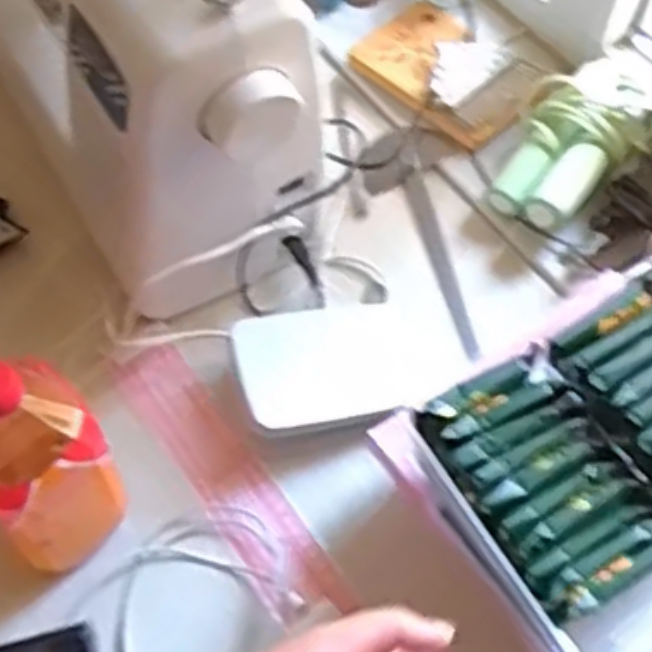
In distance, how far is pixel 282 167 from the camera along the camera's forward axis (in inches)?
29.13

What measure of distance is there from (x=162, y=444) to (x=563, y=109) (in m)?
0.433

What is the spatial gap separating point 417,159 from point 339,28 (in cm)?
19.7

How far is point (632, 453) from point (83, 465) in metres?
0.320

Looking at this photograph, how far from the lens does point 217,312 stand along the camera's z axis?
834 millimetres

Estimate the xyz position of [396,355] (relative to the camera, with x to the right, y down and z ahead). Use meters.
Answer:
(0.054, 0.022, 0.793)

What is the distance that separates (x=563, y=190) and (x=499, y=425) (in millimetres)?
301

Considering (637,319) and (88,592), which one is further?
(88,592)

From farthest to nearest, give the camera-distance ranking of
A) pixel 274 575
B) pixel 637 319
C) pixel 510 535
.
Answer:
1. pixel 274 575
2. pixel 637 319
3. pixel 510 535

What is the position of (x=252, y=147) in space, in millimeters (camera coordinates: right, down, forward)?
(-49, -118, 651)

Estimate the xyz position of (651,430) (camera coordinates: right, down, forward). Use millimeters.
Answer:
(183, 58, 590)

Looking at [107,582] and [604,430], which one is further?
[107,582]

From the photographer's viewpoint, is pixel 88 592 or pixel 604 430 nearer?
pixel 604 430

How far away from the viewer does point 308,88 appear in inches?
26.69

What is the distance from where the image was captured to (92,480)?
24.79 inches

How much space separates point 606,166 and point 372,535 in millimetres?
361

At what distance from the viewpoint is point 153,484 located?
759 mm

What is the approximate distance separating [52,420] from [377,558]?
0.884 ft

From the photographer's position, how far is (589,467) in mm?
583

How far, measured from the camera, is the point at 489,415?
59.1 centimetres

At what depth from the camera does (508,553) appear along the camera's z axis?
55.9 centimetres

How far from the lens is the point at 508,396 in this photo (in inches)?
23.58

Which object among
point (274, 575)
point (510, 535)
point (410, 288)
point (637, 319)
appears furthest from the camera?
point (410, 288)
